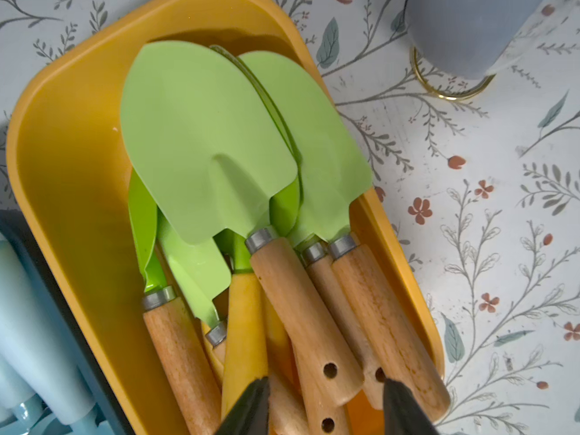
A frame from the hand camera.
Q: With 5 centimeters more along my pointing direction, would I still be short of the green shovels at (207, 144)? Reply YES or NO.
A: YES.
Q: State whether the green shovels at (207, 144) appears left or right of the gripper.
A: Left.
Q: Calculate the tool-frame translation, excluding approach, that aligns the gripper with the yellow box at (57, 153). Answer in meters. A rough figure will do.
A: Left by 0.15 meters / up by 0.05 meters.
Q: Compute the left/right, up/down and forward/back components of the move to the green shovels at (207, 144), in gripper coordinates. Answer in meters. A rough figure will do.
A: Left by 0.07 meters / up by 0.05 meters / forward by 0.10 meters.
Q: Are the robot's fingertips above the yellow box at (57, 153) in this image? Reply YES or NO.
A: NO.
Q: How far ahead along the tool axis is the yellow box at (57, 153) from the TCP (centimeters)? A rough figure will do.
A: Around 10 centimeters.
